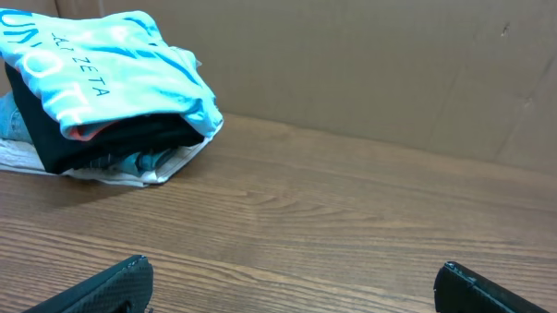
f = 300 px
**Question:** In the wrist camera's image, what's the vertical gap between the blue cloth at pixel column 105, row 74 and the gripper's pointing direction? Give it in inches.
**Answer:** up: 0.8

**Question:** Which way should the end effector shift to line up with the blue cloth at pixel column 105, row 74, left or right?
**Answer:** left

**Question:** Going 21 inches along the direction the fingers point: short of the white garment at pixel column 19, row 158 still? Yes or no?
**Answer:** no

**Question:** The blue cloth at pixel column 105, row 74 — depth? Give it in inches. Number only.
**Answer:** 12.7

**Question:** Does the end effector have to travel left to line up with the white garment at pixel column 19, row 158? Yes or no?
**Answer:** yes

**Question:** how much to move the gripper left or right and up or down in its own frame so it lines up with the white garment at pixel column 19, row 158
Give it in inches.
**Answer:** left: 13.6, then down: 3.2

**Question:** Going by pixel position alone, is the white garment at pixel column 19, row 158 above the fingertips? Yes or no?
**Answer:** yes

